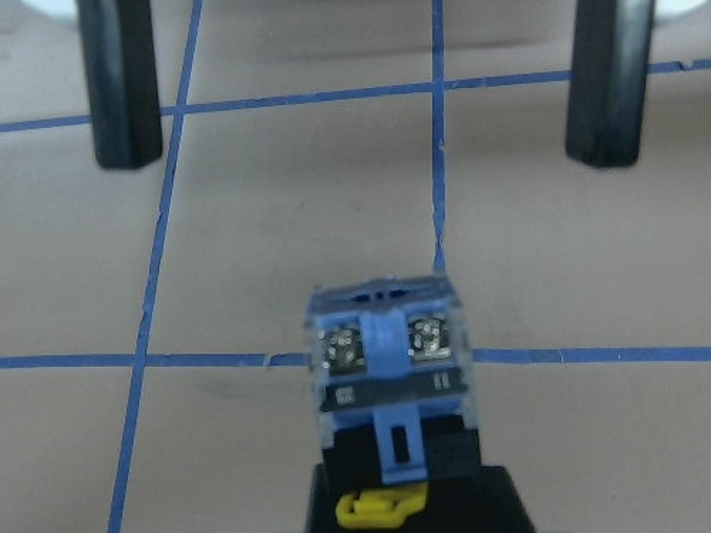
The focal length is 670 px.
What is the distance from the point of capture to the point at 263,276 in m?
0.503

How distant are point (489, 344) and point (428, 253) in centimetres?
7.9

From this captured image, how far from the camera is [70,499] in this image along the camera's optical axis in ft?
1.574

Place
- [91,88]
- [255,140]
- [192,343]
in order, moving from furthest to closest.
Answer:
[255,140] → [192,343] → [91,88]

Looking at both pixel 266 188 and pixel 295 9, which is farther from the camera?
pixel 295 9

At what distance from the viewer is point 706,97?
1.590 ft

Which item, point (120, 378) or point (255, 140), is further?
point (255, 140)

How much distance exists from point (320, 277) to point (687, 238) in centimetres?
26.0

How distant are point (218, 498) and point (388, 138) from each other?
29.2cm

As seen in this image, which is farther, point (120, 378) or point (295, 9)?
point (295, 9)

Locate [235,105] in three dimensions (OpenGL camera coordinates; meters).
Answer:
(-0.100, 0.134, -0.555)

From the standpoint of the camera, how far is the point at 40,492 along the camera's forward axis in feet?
1.592

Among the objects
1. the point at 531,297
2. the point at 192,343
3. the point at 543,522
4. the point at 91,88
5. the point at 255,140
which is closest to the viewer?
the point at 91,88

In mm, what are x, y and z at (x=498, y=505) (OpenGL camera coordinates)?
(27, -45, -125)

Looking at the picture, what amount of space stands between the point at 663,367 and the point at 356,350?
1.222 feet

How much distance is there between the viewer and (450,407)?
129 millimetres

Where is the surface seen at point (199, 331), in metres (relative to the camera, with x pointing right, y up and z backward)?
(-0.117, -0.049, -0.500)

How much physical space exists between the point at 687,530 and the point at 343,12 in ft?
1.508

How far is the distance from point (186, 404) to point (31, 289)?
0.559 feet

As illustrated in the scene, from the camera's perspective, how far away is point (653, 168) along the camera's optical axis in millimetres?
476

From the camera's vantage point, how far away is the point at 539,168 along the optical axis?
49.0 cm

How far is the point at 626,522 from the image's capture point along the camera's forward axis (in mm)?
414

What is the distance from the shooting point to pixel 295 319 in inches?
19.27
